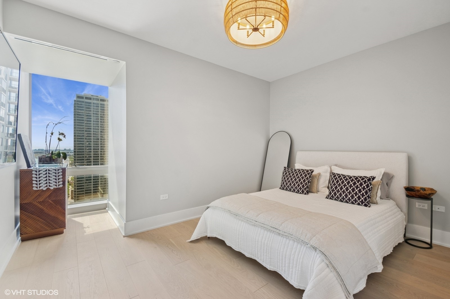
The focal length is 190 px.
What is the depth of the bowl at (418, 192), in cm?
237.6
